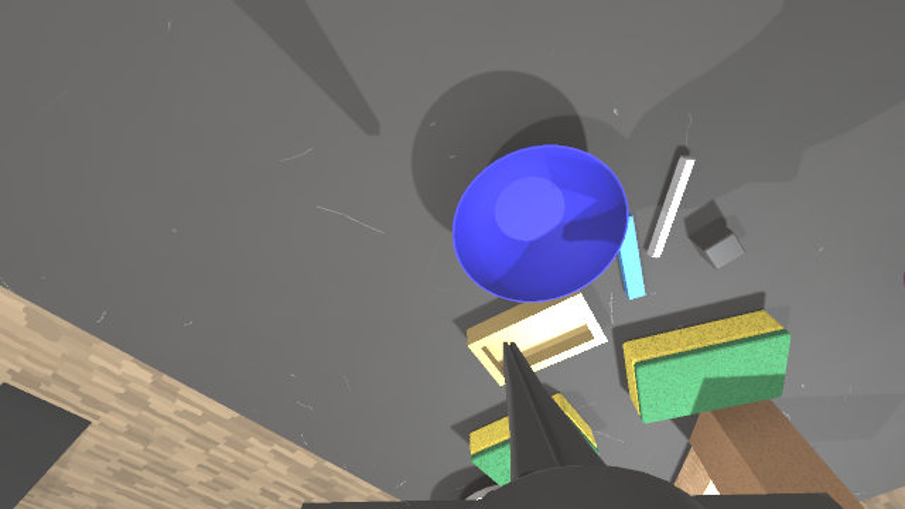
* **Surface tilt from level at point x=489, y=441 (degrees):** 88°
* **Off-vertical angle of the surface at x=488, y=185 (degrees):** 47°
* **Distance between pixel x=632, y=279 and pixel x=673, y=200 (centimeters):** 5.9 centimeters
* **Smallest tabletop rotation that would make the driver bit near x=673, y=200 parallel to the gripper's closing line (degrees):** 87°
